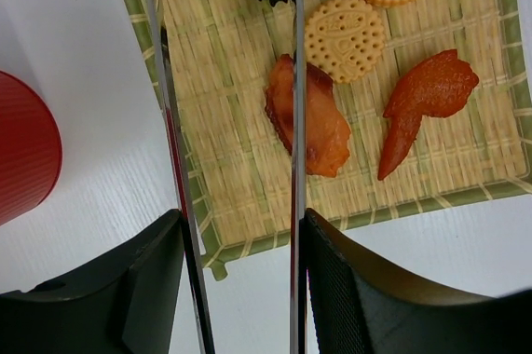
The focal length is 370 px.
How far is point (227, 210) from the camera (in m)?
0.239
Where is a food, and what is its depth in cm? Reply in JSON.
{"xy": [328, 129], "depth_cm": 20.7}
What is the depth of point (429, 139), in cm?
22.2
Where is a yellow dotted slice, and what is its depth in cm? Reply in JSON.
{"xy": [344, 31], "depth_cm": 20.3}
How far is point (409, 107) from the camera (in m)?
0.209
